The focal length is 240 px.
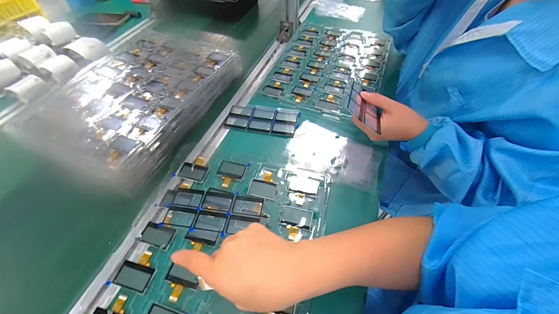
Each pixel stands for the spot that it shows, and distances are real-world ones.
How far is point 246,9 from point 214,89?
0.45 metres

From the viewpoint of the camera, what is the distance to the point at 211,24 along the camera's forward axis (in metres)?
0.79

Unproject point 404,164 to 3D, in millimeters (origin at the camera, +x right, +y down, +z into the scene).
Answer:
(267, 15, 514)

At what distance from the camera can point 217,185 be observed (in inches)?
15.48

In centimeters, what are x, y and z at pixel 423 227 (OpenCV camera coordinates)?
(15.8, 7.7, 26.2)

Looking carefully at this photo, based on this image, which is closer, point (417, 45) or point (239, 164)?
point (239, 164)

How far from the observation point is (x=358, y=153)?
1.428ft

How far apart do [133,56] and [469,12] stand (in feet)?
2.18

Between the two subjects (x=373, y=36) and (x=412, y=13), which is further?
(x=373, y=36)

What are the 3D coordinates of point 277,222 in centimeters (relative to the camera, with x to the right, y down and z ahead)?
(-0.4, 9.8, 35.7)

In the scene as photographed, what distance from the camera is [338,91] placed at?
0.53 metres

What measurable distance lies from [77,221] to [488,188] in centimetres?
67.7

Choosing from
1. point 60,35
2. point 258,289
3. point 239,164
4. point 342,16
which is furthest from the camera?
point 342,16

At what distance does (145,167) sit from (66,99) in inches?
9.28

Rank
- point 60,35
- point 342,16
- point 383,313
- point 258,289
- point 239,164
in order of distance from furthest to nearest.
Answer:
point 342,16
point 60,35
point 239,164
point 383,313
point 258,289

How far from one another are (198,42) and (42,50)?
1.172ft

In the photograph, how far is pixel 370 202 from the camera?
38.2cm

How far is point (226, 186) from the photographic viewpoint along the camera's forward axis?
0.39 metres

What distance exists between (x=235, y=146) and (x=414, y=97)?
38.8 centimetres

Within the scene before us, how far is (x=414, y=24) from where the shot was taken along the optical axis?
49.9cm

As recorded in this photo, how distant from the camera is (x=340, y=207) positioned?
0.37 metres

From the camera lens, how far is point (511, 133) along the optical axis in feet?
1.09

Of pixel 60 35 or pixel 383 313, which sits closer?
pixel 383 313
